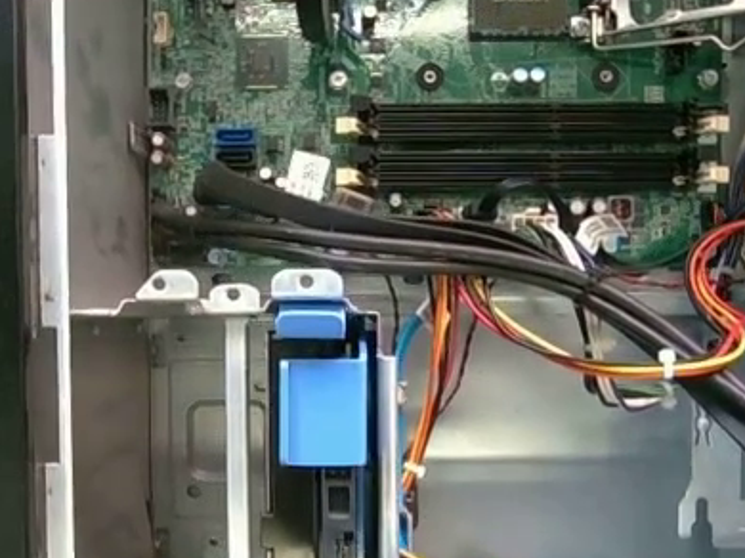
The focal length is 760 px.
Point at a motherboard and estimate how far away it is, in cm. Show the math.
Position in the image: (377, 46)
Edge pixels: (147, 65), (722, 73)
Apparent span = sqrt((722 - 147)^2 + (73 - 65)^2) = 575 px
True span: about 24.4 cm
Depth = focal length * true span / apparent span = 760 * 24.4 / 575 = 32.3 cm
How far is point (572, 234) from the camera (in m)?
0.31
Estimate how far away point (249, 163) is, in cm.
31.6
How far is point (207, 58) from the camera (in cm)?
32.0
